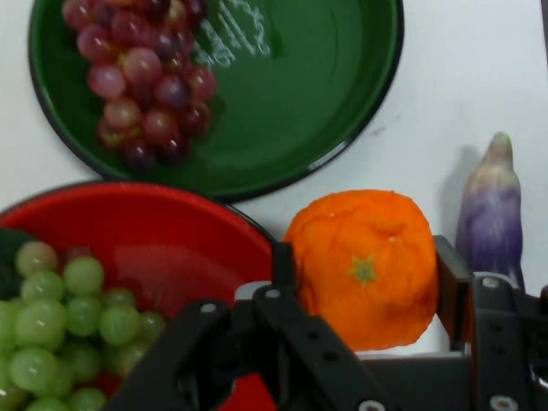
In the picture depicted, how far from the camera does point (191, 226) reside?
0.319m

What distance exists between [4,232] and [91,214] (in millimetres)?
47

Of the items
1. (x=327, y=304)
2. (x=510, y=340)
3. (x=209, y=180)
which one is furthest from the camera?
(x=209, y=180)

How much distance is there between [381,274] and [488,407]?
0.081 metres

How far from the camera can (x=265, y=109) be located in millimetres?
351

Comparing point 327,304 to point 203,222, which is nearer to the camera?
point 327,304

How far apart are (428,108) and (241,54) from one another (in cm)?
12.6

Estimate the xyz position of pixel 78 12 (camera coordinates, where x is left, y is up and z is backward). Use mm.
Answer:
(109, 108, -310)

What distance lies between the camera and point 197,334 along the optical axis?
0.127 meters

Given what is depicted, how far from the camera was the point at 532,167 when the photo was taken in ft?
1.133

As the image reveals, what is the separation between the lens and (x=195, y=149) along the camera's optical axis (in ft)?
1.130

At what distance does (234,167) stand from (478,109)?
6.30 inches

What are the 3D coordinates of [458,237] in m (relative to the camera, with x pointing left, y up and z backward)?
(-0.107, -0.019, -0.323)

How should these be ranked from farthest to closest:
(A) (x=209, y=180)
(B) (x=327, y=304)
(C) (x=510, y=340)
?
(A) (x=209, y=180) > (B) (x=327, y=304) > (C) (x=510, y=340)

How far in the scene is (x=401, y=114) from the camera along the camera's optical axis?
0.357 m

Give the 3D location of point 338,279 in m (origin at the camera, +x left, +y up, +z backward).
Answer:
(-0.020, -0.023, -0.175)

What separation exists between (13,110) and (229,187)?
161 mm

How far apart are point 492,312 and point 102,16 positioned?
0.260m

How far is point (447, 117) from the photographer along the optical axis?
35.5 centimetres

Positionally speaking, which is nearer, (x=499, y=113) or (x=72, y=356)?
(x=72, y=356)

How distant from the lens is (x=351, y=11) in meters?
0.354

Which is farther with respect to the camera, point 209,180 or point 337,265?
point 209,180

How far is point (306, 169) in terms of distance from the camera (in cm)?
32.4
